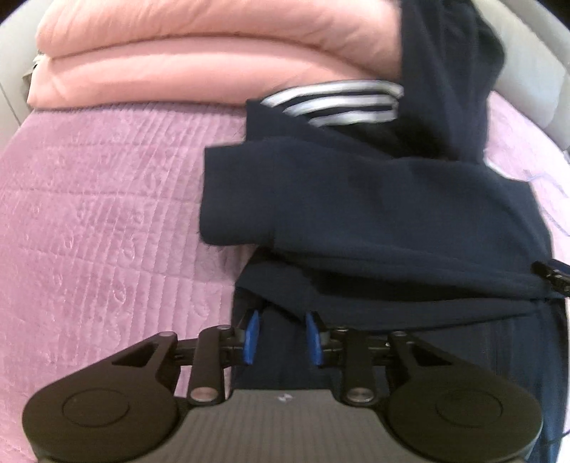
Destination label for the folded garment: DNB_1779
Tell me how far into the scene the folded pink duvet at x=178, y=64 sits, measured from the camera. I need it in mm. No need to be exact.
223 mm.

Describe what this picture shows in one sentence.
A dark garment with white stripes lies loosely folded on a pinkish-purple quilted cover, with pink bedding behind it and a black gripper in the foreground.

If you measured from the camera, would the purple quilted bedspread at x=89, y=214 or the spot at x=322, y=92 be closer?
The purple quilted bedspread at x=89, y=214.

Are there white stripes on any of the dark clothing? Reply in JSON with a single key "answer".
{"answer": "yes"}

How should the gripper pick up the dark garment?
Pinch a fabric edge gently and lift slowly.

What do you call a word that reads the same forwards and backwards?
A palindrome

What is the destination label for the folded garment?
The destination label for the folded garment is DNB_1779.

